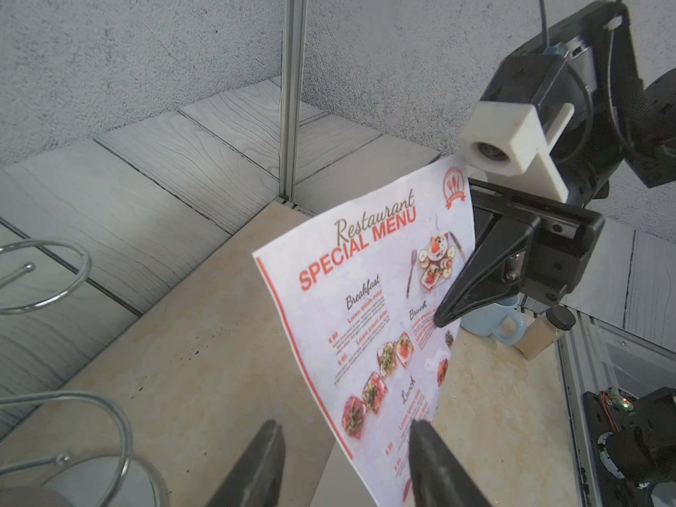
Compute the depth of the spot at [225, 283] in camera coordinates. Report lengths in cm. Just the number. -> 51.8
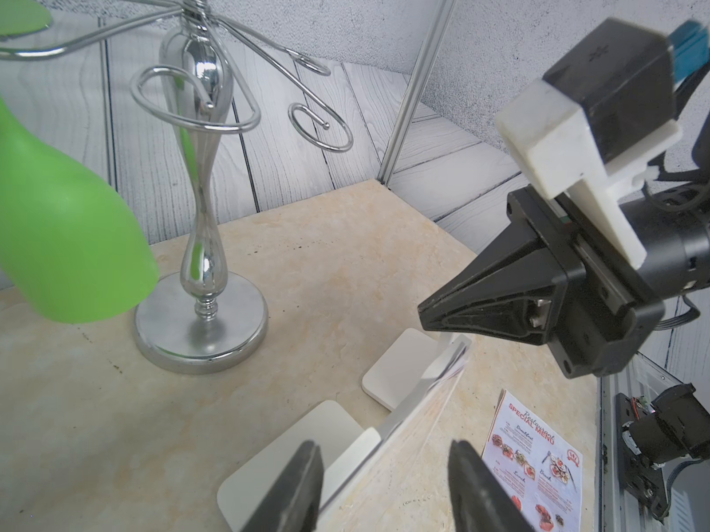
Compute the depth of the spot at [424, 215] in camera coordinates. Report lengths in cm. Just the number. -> 88.2
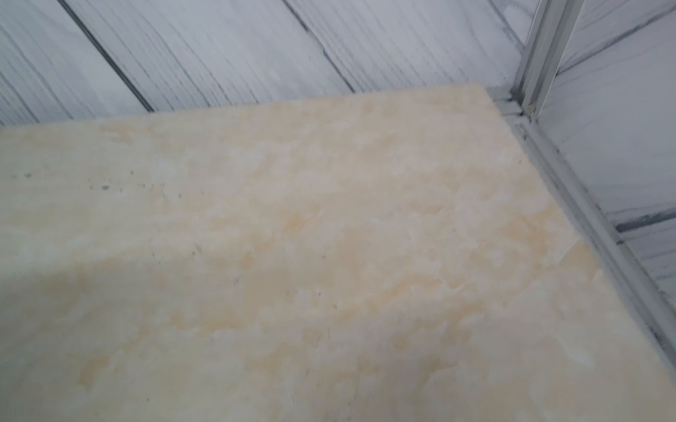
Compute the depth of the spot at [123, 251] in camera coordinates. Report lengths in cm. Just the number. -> 27.1
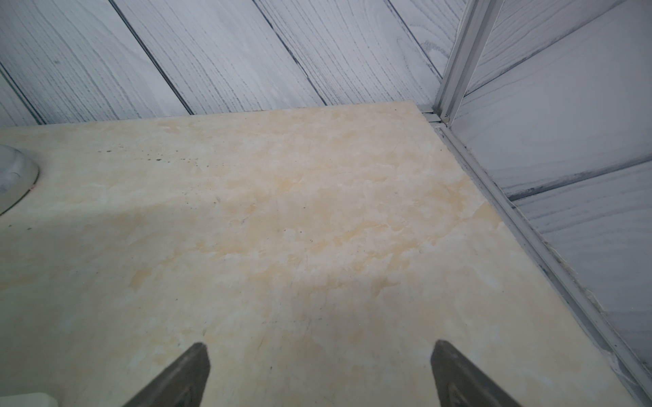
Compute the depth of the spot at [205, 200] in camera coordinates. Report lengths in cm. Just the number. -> 24.7
